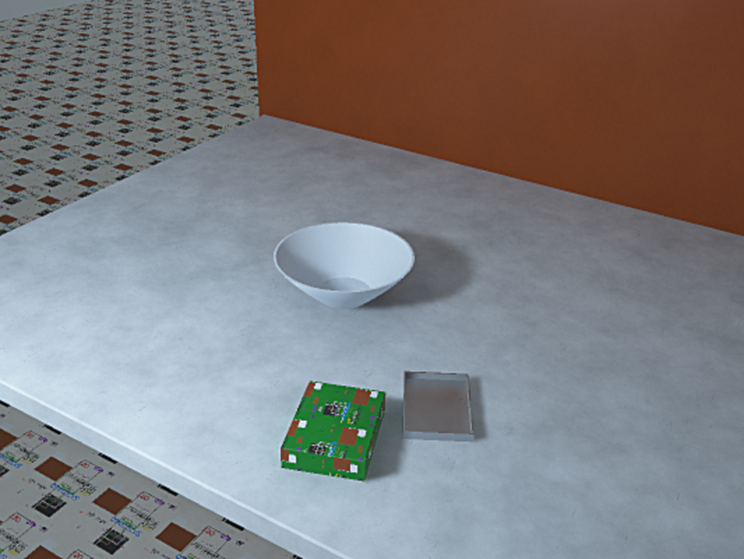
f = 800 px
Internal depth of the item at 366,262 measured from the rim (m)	0.052
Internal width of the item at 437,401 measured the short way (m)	0.064
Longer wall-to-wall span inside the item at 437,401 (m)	0.089
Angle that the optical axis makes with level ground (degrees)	32
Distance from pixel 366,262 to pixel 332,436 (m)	0.324
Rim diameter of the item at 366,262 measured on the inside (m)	0.162
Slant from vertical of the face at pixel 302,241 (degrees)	39
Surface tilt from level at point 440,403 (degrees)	0
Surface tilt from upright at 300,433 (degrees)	90
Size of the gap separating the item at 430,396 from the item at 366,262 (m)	0.103
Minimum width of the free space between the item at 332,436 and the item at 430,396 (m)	0.018
